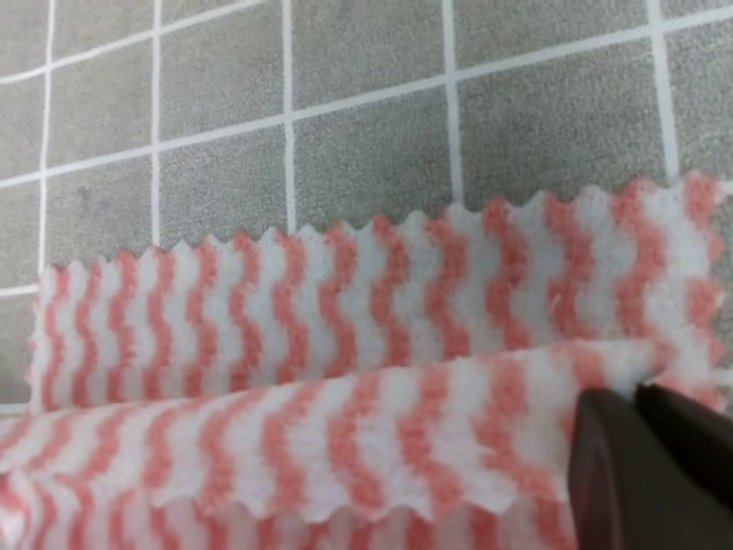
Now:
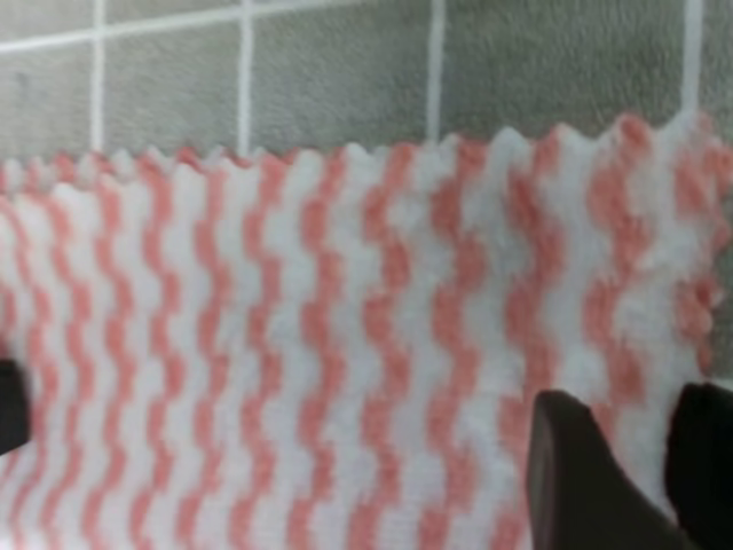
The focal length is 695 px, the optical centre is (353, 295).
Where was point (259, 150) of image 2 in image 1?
[306, 227]
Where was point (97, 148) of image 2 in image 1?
[157, 243]
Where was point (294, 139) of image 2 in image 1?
[337, 214]
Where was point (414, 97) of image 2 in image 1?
[439, 169]
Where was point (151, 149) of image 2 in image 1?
[209, 237]
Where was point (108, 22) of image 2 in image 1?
[164, 139]
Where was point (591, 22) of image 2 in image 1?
[580, 95]
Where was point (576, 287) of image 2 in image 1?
[600, 304]
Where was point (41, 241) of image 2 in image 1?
[106, 330]
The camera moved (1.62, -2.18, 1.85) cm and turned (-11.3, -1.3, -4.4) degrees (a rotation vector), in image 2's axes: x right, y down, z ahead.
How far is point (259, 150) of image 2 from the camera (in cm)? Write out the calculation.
In image 1: (306, 227)
Lens distortion: small
Without the rotation = (306, 227) rotated by (11.3, 1.3, 4.4) degrees = (331, 81)
Shift in x = 331 - 259 = 72 px
Pixels from centre = 331 - 353 = -22 px
Depth = (focal length × move right - pixels from centre × move ahead) / shift = (695 × 1.62 - (-22) × 1.85) / 72 = (1125.9 - (-40.7)) / 72 = 1166.6 / 72 = 16.2 cm
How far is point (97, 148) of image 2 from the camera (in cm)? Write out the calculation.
In image 1: (157, 243)
Lens distortion: small
Without the rotation = (157, 243) rotated by (11.3, 1.3, 4.4) degrees = (177, 87)
Shift in x = 177 - 97 = 80 px
Pixels from centre = 177 - 353 = -176 px
Depth = (focal length × move right - pixels from centre × move ahead) / shift = (695 × 1.62 - (-176) × 1.85) / 80 = (1125.9 - (-325.6)) / 80 = 1451.5 / 80 = 18.1 cm
